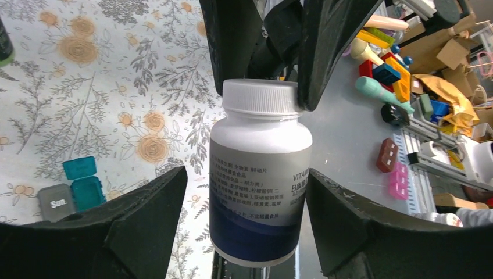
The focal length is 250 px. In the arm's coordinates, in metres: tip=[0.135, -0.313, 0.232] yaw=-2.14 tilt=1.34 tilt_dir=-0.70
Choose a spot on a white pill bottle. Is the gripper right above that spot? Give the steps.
White pill bottle: at (261, 140)
Where the gripper would land: (244, 173)
Offset right in the picture ~ -0.018 m (measured in the arm's xy plane; from this camera angle, the point appears right of the landing spot)
Offset up in the picture ~ -0.003 m
Picture right, in the arm's axes = (cos(yaw), sin(yaw)) = (cos(-2.14), sin(-2.14)) = (-0.539, -0.842)
Picture up, in the arm's axes = (-sin(yaw), cos(yaw)) = (0.842, -0.539)
Move = offset right * picture right + offset up * picture up = -0.018 * (-0.539, -0.842) + (-0.003) * (0.842, -0.539) = (0.007, 0.017) m
Target = tip + move = (0.135, -0.313) + (0.007, 0.017) = (0.142, -0.296) m
Length of the move = sqrt(0.007**2 + 0.017**2) = 0.018 m
Lined up (within 0.02 m)? 0.018 < 0.02, so yes
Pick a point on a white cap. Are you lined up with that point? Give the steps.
White cap: at (261, 97)
Where the gripper would land: (244, 173)
Offset right in the picture ~ -0.022 m (measured in the arm's xy plane; from this camera angle, the point appears right of the landing spot)
Offset up in the picture ~ 0.011 m
Picture right, in the arm's axes = (cos(yaw), sin(yaw)) = (cos(-2.14), sin(-2.14)) = (-0.539, -0.842)
Picture up, in the arm's axes = (-sin(yaw), cos(yaw)) = (0.842, -0.539)
Move = offset right * picture right + offset up * picture up = -0.022 * (-0.539, -0.842) + 0.011 * (0.842, -0.539) = (0.021, 0.013) m
Target = tip + move = (0.135, -0.313) + (0.021, 0.013) = (0.156, -0.300) m
Length of the move = sqrt(0.021**2 + 0.013**2) = 0.025 m
Lined up (within 0.02 m)? 0.025 >= 0.02, so no
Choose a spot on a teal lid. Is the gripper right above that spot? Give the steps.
Teal lid: at (79, 168)
Where the gripper would land: (244, 173)
Offset right in the picture ~ -0.105 m
Offset up in the picture ~ 0.038 m
Picture right, in the arm's axes = (cos(yaw), sin(yaw)) = (cos(-2.14), sin(-2.14)) = (-0.539, -0.842)
Picture up, in the arm's axes = (-sin(yaw), cos(yaw)) = (0.842, -0.539)
Move = offset right * picture right + offset up * picture up = -0.105 * (-0.539, -0.842) + 0.038 * (0.842, -0.539) = (0.089, 0.068) m
Target = tip + move = (0.135, -0.313) + (0.089, 0.068) = (0.224, -0.245) m
Length of the move = sqrt(0.089**2 + 0.068**2) = 0.112 m
Lined up (within 0.02 m)? 0.112 >= 0.02, so no
